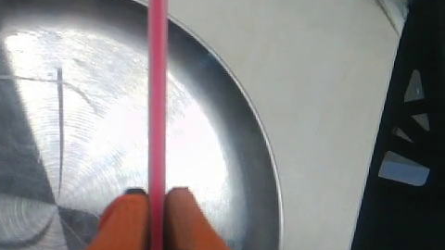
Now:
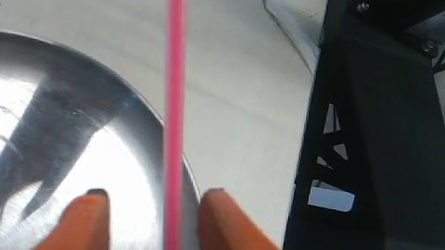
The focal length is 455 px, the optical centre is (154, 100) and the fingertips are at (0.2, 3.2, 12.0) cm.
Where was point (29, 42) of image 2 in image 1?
out of view
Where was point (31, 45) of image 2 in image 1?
out of view
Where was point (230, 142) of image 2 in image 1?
[307, 105]
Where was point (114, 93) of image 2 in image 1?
[190, 51]
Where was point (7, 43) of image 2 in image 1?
out of view
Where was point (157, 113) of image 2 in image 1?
[233, 75]
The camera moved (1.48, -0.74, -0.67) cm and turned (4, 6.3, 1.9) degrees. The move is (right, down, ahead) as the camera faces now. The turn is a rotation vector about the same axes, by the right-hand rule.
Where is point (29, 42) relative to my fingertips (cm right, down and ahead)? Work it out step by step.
Same point in image 1: out of view, so can't triangulate
Depth ≈ 28.0 cm
Right of the camera = (x - centre x) · depth / focal length = (29 - 154) · 28.0 / 455 = -7.7 cm
Down from the camera = (y - centre y) · depth / focal length = (42 - 100) · 28.0 / 455 = -3.6 cm
From the fingertips = (right, down, depth) - fingertips = (-7.7, -3.6, 28.0) - (0.2, 3.2, 12.0) = (-7.9, -6.8, 16.0) cm
If I closed now, would that point be between the fingertips? no
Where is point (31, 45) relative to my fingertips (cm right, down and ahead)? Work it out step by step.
Same point in image 1: out of view, so can't triangulate
Depth ≈ 28.1 cm
Right of the camera = (x - centre x) · depth / focal length = (31 - 154) · 28.1 / 455 = -7.6 cm
Down from the camera = (y - centre y) · depth / focal length = (45 - 100) · 28.1 / 455 = -3.4 cm
From the fingertips = (right, down, depth) - fingertips = (-7.6, -3.4, 28.1) - (0.2, 3.2, 12.0) = (-7.8, -6.6, 16.1) cm
If I closed now, would that point be between the fingertips? no
